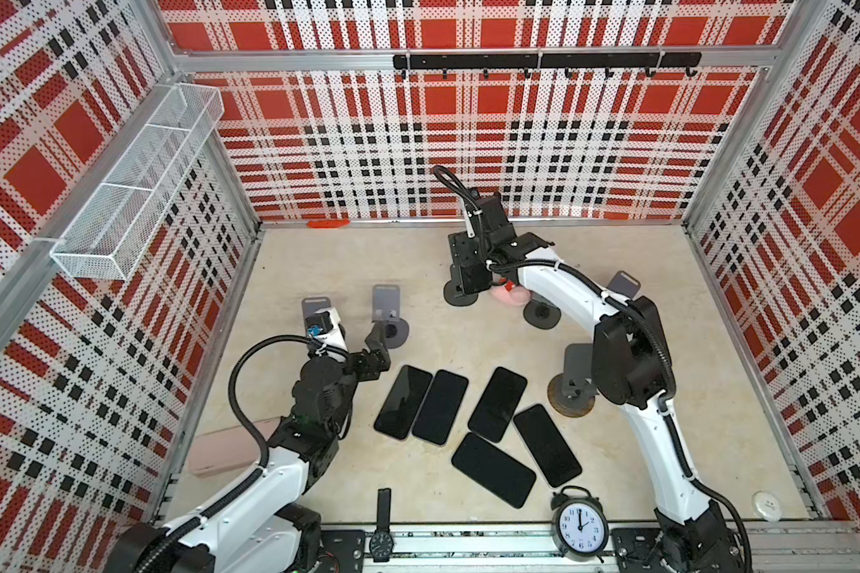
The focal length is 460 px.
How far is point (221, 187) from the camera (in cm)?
112.4
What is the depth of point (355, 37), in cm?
89.7
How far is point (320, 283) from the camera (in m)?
1.11
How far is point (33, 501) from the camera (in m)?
0.62
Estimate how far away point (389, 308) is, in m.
0.97
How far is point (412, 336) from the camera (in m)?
1.02
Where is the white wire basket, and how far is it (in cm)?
(106, 237), 69.5 cm
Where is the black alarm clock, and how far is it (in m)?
(578, 524), 0.755 m
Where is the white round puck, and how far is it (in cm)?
(764, 503), 79.3 cm
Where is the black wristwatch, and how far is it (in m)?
(382, 541), 0.760 m
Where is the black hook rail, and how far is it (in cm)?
(443, 62), 89.4 cm
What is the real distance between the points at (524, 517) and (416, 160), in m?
0.80
